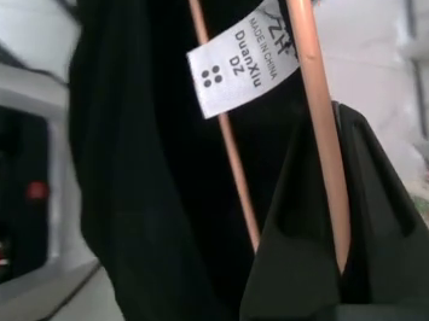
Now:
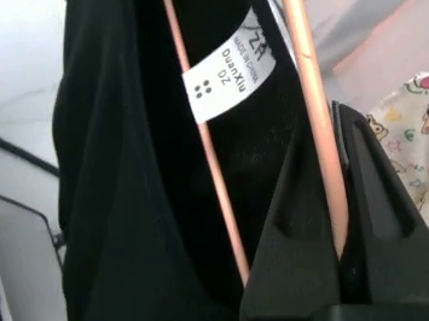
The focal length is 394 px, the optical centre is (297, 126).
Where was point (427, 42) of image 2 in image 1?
out of view
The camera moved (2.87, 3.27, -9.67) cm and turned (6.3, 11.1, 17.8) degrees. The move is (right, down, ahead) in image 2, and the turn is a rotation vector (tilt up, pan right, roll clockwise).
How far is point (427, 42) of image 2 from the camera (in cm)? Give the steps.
In image 1: out of view, so can't triangulate
Estimated depth ≈ 136.8 cm
